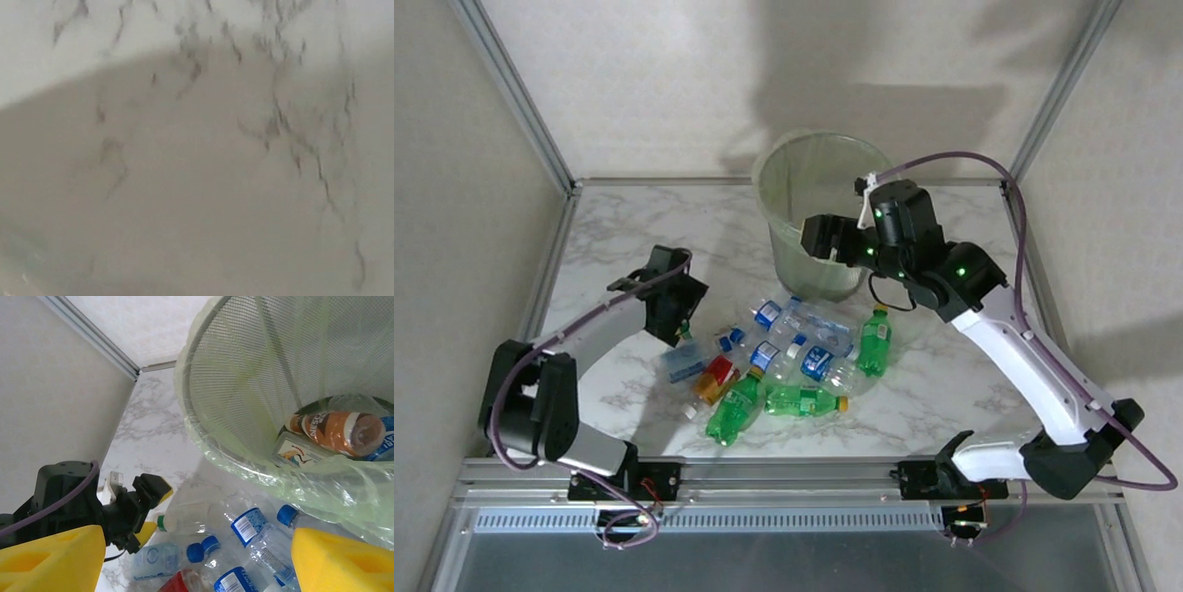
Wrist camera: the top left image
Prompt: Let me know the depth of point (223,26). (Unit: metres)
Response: 0.143 m.

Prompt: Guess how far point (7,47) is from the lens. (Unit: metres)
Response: 0.120 m.

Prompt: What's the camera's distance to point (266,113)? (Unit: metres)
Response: 0.155 m.

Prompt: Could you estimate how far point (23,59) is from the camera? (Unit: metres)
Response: 0.122 m.

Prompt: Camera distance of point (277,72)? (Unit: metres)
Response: 0.154 m.

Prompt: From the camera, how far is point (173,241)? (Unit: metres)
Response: 0.151 m.

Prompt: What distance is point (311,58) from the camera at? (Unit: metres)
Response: 0.158 m.

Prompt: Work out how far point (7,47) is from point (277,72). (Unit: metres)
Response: 0.071 m.

